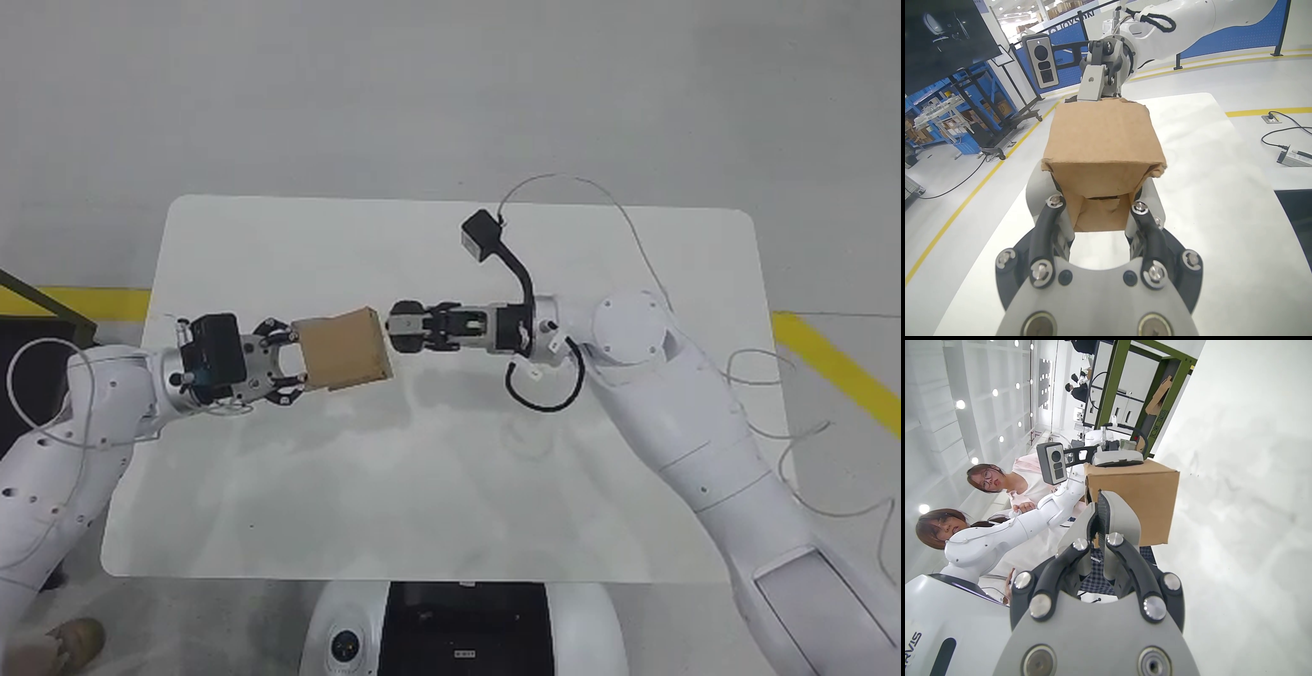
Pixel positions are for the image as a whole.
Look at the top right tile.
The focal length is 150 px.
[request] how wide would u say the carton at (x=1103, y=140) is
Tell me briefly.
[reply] The true width of the carton at (x=1103, y=140) is 61 millimetres.
